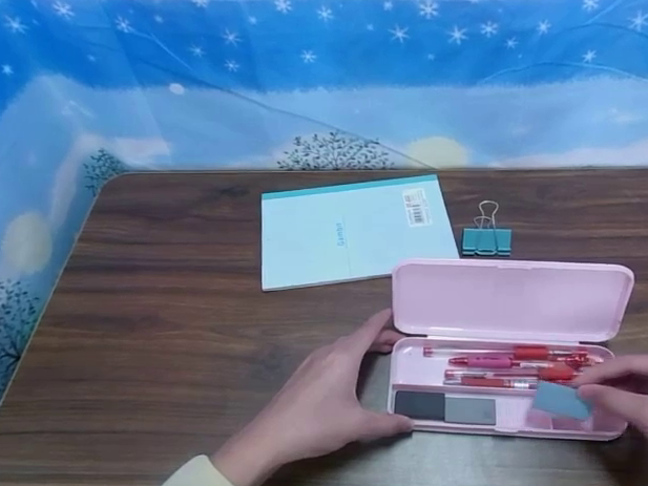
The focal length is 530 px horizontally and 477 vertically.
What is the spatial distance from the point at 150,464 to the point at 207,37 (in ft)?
1.444

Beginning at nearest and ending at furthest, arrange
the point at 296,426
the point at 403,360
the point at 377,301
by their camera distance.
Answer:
the point at 296,426 → the point at 403,360 → the point at 377,301

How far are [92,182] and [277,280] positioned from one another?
344 millimetres

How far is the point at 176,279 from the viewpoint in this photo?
0.580 m

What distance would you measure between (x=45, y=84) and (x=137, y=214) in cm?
18.9

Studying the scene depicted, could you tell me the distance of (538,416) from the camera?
1.394 ft

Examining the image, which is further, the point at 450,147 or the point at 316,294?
the point at 450,147

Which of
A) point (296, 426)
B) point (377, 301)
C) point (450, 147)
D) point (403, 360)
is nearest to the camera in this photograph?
point (296, 426)

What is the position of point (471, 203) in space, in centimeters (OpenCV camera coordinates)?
(17.1, -5.2, 59.8)

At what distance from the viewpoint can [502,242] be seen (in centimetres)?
54.5

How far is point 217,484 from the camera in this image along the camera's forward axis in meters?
0.352

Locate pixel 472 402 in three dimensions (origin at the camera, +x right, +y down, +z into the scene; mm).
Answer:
(130, 156, 445)

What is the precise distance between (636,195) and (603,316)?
0.735 ft

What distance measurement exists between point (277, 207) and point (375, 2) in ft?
0.850

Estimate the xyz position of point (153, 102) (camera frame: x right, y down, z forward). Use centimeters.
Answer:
(-18.7, -17.3, 61.4)

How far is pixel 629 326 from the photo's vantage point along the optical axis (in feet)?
1.589

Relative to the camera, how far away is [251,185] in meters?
0.656

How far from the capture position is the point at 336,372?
395 mm

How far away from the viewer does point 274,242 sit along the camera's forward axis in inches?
23.00

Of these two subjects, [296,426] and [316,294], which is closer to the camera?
[296,426]

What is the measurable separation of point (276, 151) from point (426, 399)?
367 millimetres

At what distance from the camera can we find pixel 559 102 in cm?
54.8

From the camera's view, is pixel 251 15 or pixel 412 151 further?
pixel 412 151
